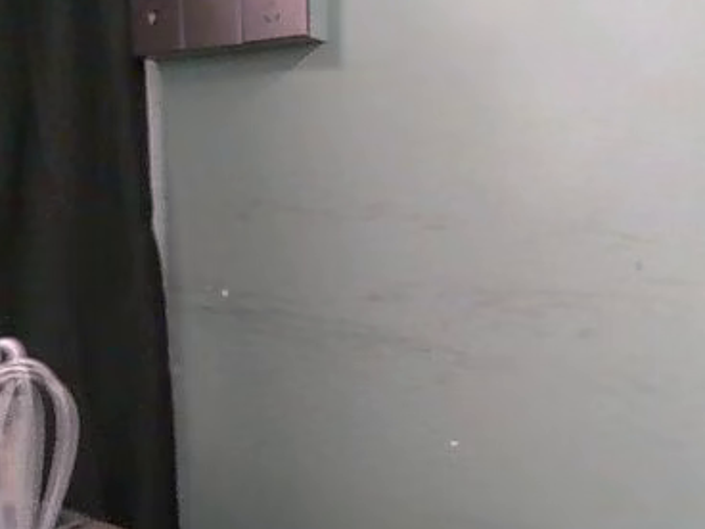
Q: distance from camera to the surface at (600, 110) in m? Answer in a sentence.
A: The distance from the camera to the surface at (600, 110) comes out to 0.712 metres.
Q: Less than 0.5 metres between the lens and the surface at (451, 351)?
A: no
Q: Work out how far the surface at (648, 401) is from the camera's viewpoint. Measure in m. Answer in a sentence.
A: The z-distance from the camera to the surface at (648, 401) is 0.714 metres.
Q: What is the Euclidean distance between the surface at (104, 294) and the surface at (648, 401) in m? Answer in a sentence.
A: The surface at (104, 294) and the surface at (648, 401) are 0.657 metres apart.
